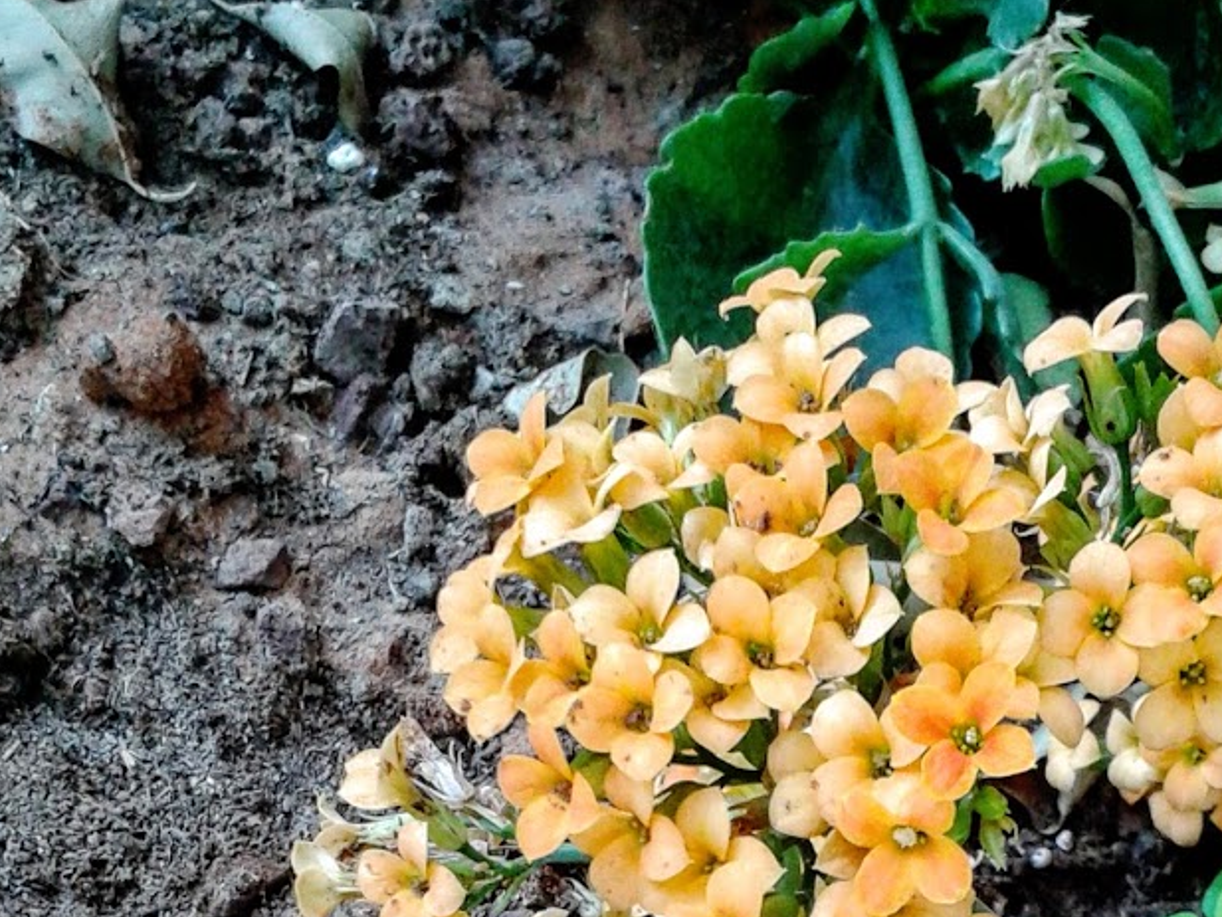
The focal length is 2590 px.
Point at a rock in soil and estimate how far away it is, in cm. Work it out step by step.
Pixel: (147, 367)
Edges: (80, 373), (206, 361)
Span in pixels = sqrt((206 - 80)^2 + (373 - 361)^2) = 127 px
Actual span: about 1.9 cm
Distance from the camera = focal length * actual span / span in pixels = 2590 * 1.9 / 127 = 38.7 cm
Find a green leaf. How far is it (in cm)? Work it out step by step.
Pixel: (791, 210)
Edges: (652, 179), (973, 290)
Span in pixels = sqrt((973 - 652)^2 + (290 - 179)^2) = 340 px
Actual span: about 5.2 cm
Distance from the camera = focal length * actual span / span in pixels = 2590 * 5.2 / 340 = 39.6 cm
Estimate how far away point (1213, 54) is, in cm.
38.6
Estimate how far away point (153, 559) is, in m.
0.382
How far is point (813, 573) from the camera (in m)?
0.255
